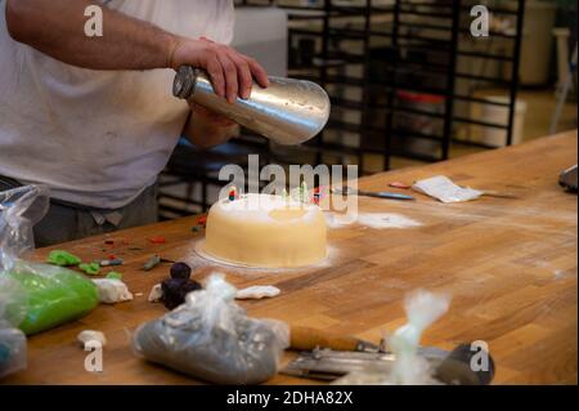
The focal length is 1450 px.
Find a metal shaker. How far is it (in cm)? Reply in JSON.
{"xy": [263, 106], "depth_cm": 200.8}
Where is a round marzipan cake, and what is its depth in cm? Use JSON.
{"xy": [265, 232], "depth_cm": 200.9}
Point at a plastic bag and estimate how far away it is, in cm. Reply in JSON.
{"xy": [214, 339], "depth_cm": 159.0}
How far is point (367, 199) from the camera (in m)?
2.416
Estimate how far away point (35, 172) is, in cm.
228.4
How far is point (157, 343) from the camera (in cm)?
161.7
